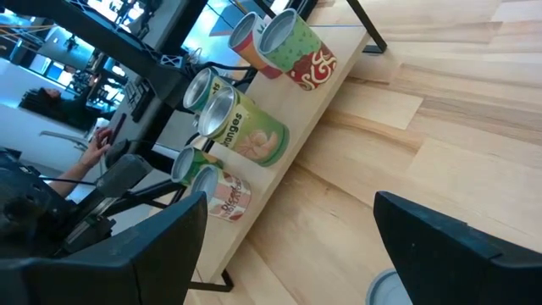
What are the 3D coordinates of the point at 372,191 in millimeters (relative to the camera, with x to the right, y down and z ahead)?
(114, 41, 303)

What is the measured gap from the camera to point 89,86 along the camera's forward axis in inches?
125.58

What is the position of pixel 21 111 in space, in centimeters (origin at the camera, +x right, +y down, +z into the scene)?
(-298.1, -52.5, 328.3)

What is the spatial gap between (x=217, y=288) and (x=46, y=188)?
0.830 ft

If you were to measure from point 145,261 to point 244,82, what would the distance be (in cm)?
52.7

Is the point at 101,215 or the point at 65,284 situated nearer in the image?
the point at 65,284

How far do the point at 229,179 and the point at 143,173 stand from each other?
0.156 m

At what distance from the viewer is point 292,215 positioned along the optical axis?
36.9 cm

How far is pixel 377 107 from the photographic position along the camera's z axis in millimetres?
343

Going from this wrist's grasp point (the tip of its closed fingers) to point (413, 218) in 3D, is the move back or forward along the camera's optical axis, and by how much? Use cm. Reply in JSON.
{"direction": "back", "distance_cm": 2.7}

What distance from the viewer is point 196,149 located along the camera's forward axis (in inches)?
16.95

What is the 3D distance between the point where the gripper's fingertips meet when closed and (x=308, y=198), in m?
0.260

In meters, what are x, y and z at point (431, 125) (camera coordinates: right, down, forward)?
(0.171, -0.030, 0.286)

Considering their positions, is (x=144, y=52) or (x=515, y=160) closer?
(x=515, y=160)

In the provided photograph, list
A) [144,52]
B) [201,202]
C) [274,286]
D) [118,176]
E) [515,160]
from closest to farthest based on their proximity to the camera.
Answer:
[201,202], [118,176], [515,160], [274,286], [144,52]

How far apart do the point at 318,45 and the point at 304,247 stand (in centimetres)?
24.9

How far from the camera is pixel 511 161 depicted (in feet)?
0.745

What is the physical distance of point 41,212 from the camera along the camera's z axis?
185 millimetres

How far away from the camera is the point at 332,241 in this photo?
313mm

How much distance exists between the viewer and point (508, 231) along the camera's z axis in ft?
0.691

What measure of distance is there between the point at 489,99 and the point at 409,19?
0.549 ft

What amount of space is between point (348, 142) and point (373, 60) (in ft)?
0.410

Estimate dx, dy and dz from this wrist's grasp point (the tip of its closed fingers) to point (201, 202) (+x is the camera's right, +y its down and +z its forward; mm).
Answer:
(-34, -2, -12)

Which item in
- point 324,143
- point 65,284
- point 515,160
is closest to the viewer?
point 65,284

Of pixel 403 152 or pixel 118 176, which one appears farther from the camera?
pixel 403 152

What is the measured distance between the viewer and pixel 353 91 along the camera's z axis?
38.1cm

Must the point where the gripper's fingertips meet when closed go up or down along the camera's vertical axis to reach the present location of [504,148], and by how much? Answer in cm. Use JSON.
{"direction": "up", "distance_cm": 2.4}
